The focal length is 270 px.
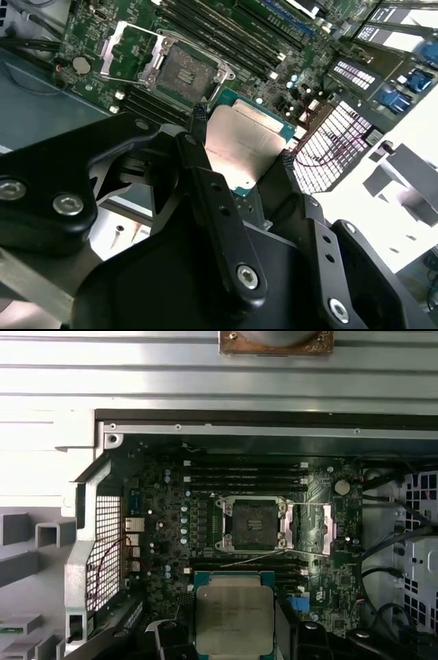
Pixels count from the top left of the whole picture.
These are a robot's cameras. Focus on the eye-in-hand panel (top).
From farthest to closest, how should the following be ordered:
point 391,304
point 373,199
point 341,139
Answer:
1. point 373,199
2. point 341,139
3. point 391,304

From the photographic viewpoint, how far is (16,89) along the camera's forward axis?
11.57 inches

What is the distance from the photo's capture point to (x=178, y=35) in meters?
0.305

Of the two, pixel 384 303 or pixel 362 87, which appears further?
pixel 362 87

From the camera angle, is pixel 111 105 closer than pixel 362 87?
No

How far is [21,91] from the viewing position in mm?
296

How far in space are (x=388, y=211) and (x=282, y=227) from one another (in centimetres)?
43.8

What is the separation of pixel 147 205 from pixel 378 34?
12.35 inches

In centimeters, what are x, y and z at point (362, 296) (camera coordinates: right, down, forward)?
(4.9, 4.5, 9.0)

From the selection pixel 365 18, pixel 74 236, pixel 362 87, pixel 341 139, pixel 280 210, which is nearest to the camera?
pixel 74 236

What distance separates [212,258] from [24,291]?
44 mm

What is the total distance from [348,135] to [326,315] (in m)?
0.232

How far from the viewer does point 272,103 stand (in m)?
0.345

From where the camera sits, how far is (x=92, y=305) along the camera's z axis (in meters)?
0.052

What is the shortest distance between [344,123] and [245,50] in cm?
13.7

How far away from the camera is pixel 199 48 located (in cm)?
31.0

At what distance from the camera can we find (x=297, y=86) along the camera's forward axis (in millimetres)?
333

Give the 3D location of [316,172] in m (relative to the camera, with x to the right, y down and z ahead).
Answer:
(0.101, 0.010, 0.276)

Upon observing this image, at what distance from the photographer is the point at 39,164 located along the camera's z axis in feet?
0.228

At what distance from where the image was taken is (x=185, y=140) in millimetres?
108

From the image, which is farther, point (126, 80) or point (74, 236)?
point (126, 80)

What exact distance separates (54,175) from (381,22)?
32.6cm

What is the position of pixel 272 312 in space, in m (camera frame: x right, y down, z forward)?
(0.013, 0.036, 0.065)
